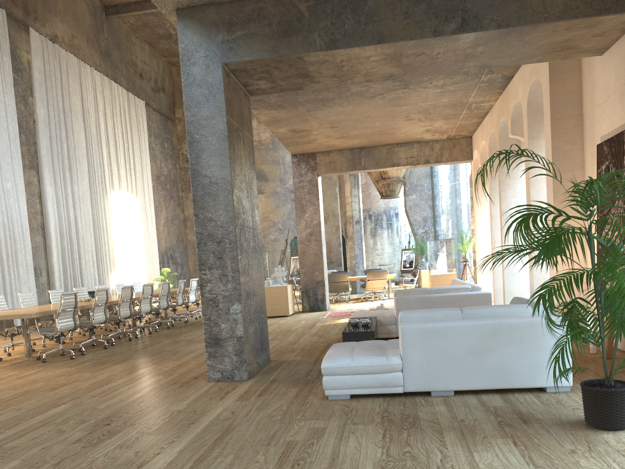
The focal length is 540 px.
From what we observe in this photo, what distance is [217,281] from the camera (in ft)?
18.6

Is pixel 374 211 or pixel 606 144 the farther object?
pixel 374 211

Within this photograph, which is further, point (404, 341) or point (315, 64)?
point (315, 64)

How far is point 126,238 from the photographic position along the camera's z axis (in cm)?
2108

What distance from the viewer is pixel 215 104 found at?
5750 mm

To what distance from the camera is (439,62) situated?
20.2 feet

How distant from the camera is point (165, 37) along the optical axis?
991 inches

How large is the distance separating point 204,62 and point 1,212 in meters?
11.2

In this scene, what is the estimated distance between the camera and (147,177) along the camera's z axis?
23790 mm

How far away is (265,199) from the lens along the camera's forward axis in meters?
27.3

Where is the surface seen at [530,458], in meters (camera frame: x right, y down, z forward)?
(1.23, 1.26, 2.90)

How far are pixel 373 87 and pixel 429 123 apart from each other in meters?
2.95

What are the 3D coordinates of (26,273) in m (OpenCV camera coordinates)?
(-8.00, 1.10, 15.08)

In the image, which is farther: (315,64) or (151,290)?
(151,290)

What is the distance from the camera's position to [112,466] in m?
3.24

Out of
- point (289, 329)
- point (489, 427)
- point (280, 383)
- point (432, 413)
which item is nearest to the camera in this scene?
point (489, 427)

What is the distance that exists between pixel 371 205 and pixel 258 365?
20974 mm

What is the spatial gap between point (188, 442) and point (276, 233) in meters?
23.7

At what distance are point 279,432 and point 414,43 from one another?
397 centimetres

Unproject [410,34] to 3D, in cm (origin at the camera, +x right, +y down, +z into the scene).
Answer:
(94, -190, 551)

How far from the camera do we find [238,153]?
6.07 meters

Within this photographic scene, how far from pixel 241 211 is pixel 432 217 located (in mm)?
14231

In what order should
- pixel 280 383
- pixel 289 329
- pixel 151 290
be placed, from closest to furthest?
1. pixel 280 383
2. pixel 289 329
3. pixel 151 290
